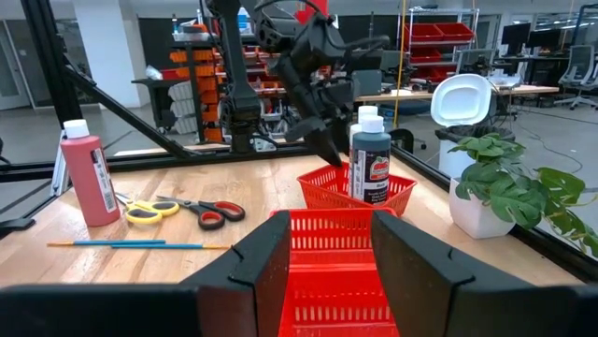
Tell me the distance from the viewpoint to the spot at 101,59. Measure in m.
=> The depth is 3.92 meters.
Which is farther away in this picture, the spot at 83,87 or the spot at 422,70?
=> That's the spot at 422,70.
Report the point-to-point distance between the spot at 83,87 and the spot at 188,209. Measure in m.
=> About 0.38 meters.
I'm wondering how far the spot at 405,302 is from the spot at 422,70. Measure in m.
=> Around 4.62 meters.
